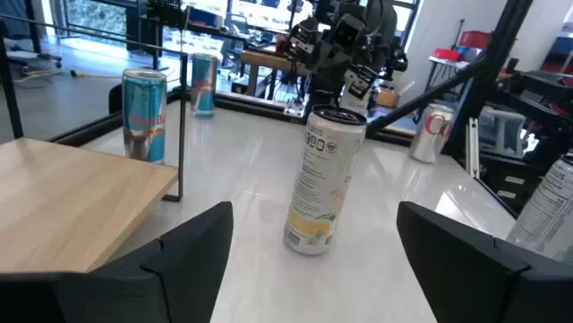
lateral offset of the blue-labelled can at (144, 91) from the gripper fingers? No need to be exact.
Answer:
19 centimetres left.
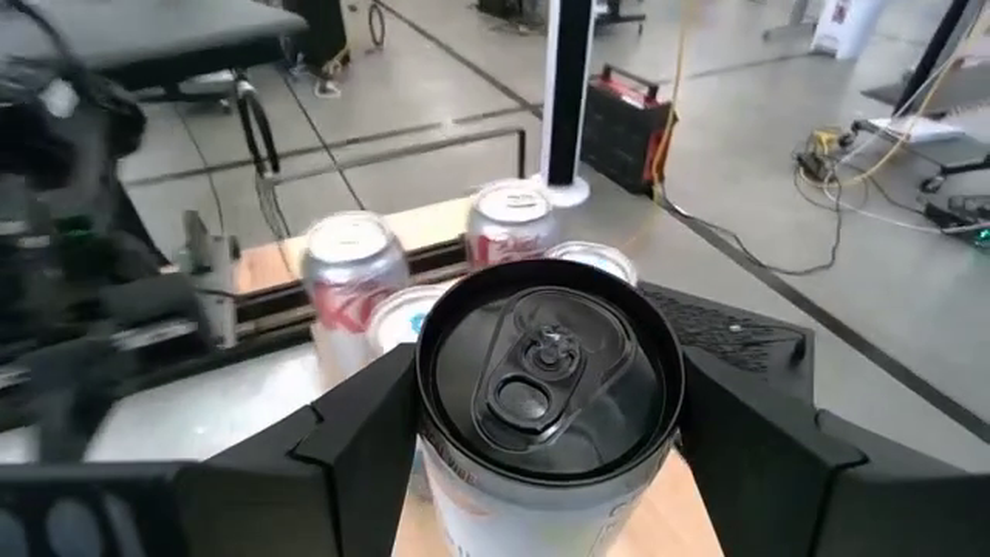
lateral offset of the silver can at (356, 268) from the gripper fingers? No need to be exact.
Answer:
10 centimetres left.
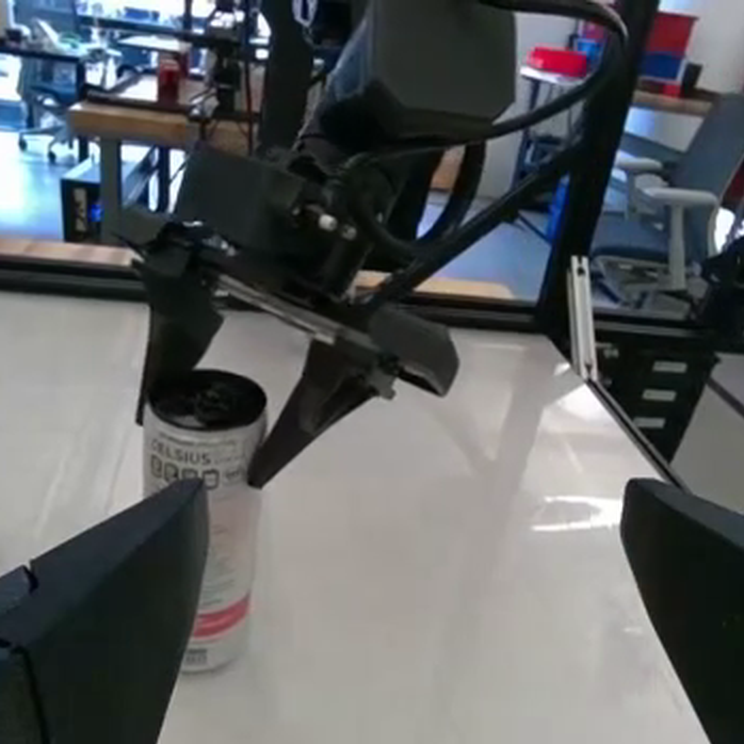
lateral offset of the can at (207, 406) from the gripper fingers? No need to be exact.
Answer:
8 centimetres left.
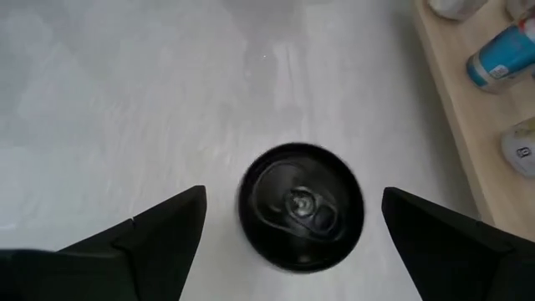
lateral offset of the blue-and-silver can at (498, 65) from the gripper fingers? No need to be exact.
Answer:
22 centimetres right.
